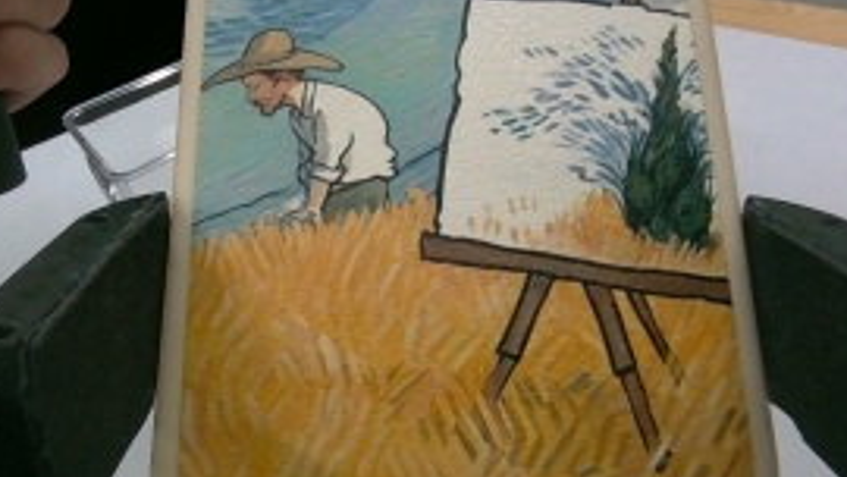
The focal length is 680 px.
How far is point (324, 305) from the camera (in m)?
0.08
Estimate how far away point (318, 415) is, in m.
0.08
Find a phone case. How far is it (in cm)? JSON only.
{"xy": [459, 390], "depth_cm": 7.8}
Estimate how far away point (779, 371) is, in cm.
8.0
